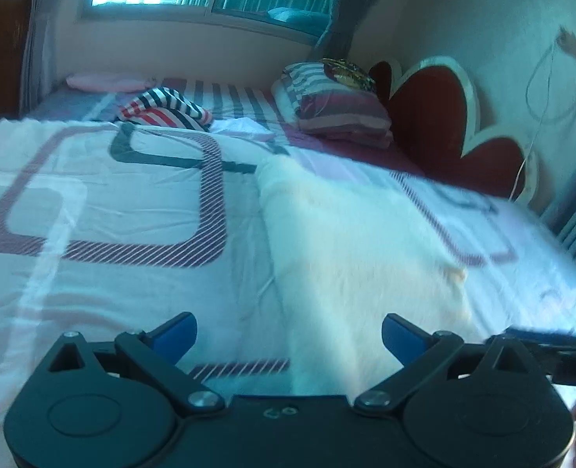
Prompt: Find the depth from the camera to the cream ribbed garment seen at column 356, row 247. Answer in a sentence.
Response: I'd estimate 9.6 in.

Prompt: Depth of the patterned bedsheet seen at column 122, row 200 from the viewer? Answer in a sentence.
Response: The depth is 9.8 in.

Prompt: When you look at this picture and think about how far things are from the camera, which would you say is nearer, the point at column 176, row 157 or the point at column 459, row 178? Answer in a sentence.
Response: The point at column 176, row 157 is nearer.

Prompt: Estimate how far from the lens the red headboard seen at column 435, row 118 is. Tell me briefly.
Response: Around 48.9 in.

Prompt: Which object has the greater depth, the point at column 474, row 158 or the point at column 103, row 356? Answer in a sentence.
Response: The point at column 474, row 158 is more distant.

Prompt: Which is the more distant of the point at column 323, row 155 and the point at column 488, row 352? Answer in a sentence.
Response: The point at column 323, row 155 is further.

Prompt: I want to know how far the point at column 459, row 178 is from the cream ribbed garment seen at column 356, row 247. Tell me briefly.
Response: Roughly 45.2 in.

